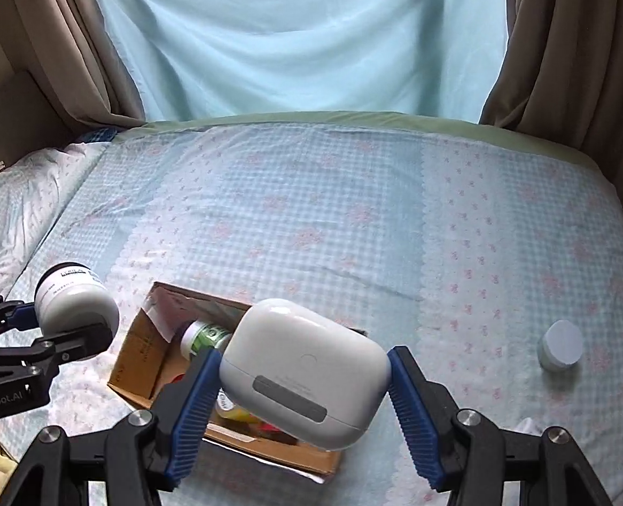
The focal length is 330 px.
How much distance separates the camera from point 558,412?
1.072ft

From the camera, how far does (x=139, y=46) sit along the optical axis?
920mm

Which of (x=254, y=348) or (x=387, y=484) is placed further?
(x=387, y=484)

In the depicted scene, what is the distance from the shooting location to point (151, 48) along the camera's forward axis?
3.038 ft

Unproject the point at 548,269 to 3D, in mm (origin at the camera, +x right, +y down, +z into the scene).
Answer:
(410, 22, 456)

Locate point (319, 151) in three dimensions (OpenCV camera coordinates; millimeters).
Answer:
(19, -225, 703)

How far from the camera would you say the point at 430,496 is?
30.6cm

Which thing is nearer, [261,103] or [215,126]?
[215,126]

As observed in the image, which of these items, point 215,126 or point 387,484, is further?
point 215,126

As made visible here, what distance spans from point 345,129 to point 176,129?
51.4cm

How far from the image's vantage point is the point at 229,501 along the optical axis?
1.083ft

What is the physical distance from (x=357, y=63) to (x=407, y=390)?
1.00 m

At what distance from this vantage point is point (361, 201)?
0.60 metres

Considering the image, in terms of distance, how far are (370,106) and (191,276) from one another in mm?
782

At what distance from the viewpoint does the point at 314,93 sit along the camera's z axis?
0.99 m

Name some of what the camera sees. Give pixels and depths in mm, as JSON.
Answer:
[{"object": "white case", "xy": [307, 374], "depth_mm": 100}, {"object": "bed", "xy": [353, 236], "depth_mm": 556}, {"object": "small lidded pot", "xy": [560, 346], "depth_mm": 347}]

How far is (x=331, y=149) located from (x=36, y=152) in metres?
1.11

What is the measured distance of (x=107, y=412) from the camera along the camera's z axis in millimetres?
422
